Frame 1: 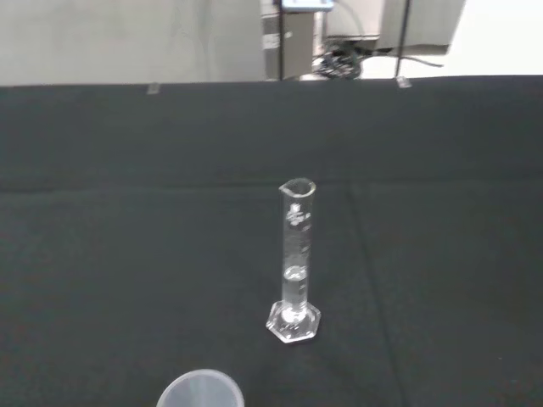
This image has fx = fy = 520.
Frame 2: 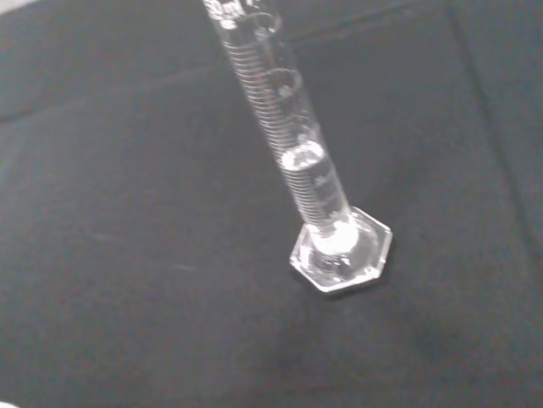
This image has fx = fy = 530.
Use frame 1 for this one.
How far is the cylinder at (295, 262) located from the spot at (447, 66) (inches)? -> ~83.5 inches.
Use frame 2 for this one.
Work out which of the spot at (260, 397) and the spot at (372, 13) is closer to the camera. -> The spot at (260, 397).
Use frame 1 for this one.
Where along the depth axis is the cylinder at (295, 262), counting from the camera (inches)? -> ~20.5 inches.
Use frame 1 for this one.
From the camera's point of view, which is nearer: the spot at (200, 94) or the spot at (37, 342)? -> The spot at (37, 342).
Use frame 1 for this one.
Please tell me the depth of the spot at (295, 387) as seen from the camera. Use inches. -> ~21.1 inches.
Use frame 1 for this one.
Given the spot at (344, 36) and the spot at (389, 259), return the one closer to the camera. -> The spot at (389, 259).
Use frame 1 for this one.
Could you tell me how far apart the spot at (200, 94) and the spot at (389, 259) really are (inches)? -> ~20.8 inches.
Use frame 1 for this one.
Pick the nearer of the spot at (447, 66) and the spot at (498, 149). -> The spot at (498, 149).
